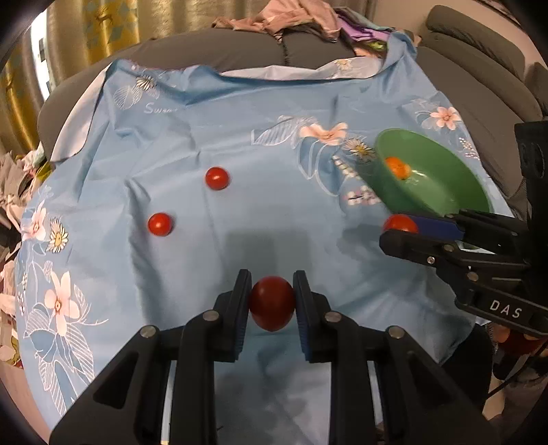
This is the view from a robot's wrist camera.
Distance of the surface at (387,88) from the lens (centimeters)? Digits only. 53.6
Give the depth of the surface at (348,175) relative to the camera. [centimeters] Digits only. 25.3
Kindly provide the distance between the surface at (410,67) and the surface at (318,231). [centimeters] Digits only. 78.5
Is it the surface at (168,276) or the surface at (410,67) that's closer to the camera? surface at (168,276)
Report the depth difference of the surface at (229,65) with respect to the surface at (178,267). [centimeters] Digits only. 22.5
Along the viewing direction, how far away is the surface at (318,231) (centimeters)? Digits only. 23.9
How far is it from the surface at (348,175) over to the surface at (387,88) (centimeters)? Digits only. 57.6
